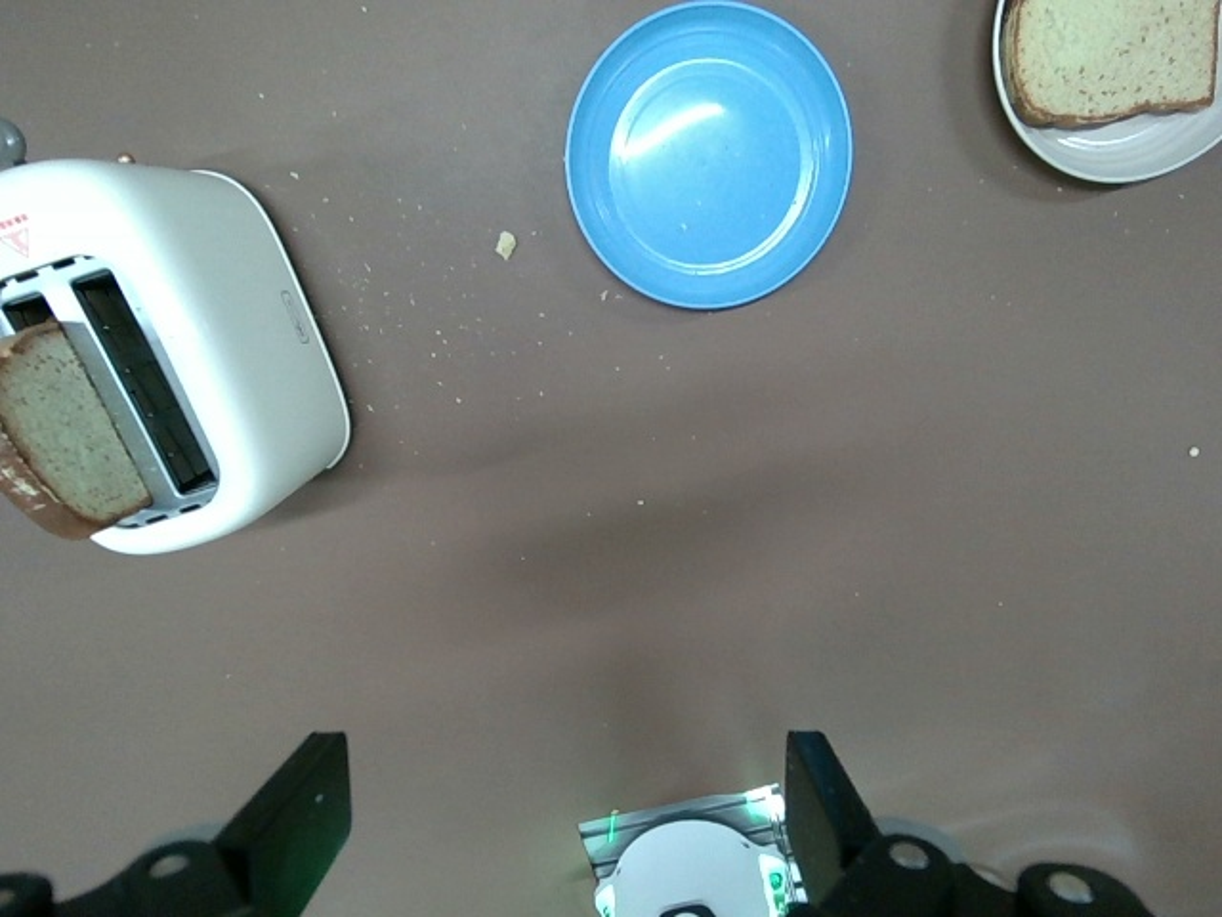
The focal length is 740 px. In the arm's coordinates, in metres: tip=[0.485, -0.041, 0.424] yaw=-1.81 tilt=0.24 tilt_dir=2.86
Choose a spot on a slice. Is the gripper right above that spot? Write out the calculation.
Slice: at (69, 472)
Where the gripper would land: (607, 365)
Gap right in the picture ≈ -0.273 m
Gap up in the picture ≈ -0.006 m
Picture right, in the arm's axes = (cos(yaw), sin(yaw)) = (cos(-1.81), sin(-1.81)) = (-0.237, -0.972)
Picture up, in the arm's axes = (-sin(yaw), cos(yaw)) = (0.972, -0.237)
Move = gap right × picture right + gap up × picture up = -0.273 × (-0.237, -0.972) + (-0.006) × (0.972, -0.237) = (0.059, 0.267) m
New position = tip + move = (0.485, -0.041) + (0.059, 0.267) = (0.544, 0.226) m
Distance to move = √(0.059² + 0.267²) = 0.273 m
Lined up (within 0.02 m)? 0.273 ≥ 0.02, so no
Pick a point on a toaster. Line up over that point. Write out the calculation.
Toaster: at (159, 266)
Where the gripper would land: (607, 365)
Gap right in the picture ≈ -0.238 m
Gap up in the picture ≈ 0.092 m
Picture right, in the arm's axes = (cos(yaw), sin(yaw)) = (cos(-1.81), sin(-1.81)) = (-0.237, -0.972)
Picture up, in the arm's axes = (-sin(yaw), cos(yaw)) = (0.972, -0.237)
Move = gap right × picture right + gap up × picture up = -0.238 × (-0.237, -0.972) + 0.092 × (0.972, -0.237) = (0.146, 0.210) m
New position = tip + move = (0.485, -0.041) + (0.146, 0.210) = (0.631, 0.169) m
Distance to move = √(0.146² + 0.210²) = 0.256 m
Lined up before the move (within 0.02 m)? 0.256 ≥ 0.02, so no
